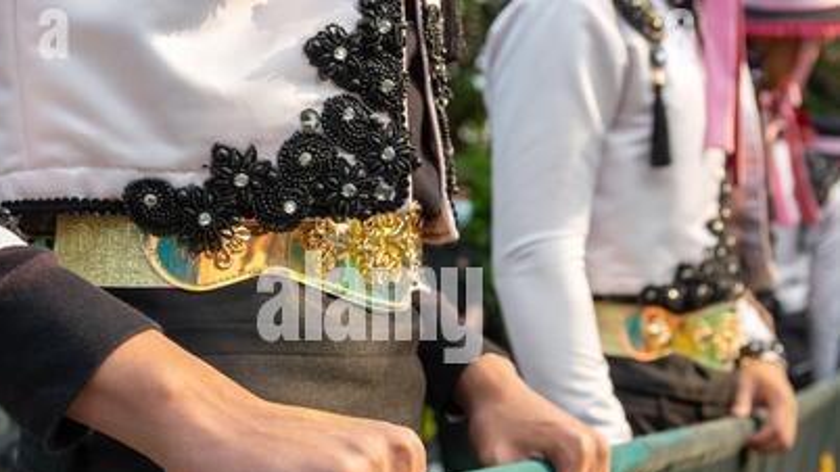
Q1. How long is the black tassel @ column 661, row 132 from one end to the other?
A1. 7 cm.

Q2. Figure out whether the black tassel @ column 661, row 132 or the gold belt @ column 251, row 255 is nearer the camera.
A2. The gold belt.

